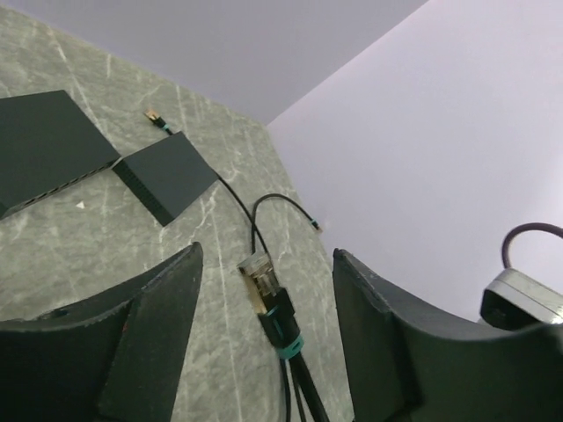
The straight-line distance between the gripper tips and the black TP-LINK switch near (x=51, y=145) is 32 cm.
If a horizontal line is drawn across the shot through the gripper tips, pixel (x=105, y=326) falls below it.
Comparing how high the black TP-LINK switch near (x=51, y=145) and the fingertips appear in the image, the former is higher.
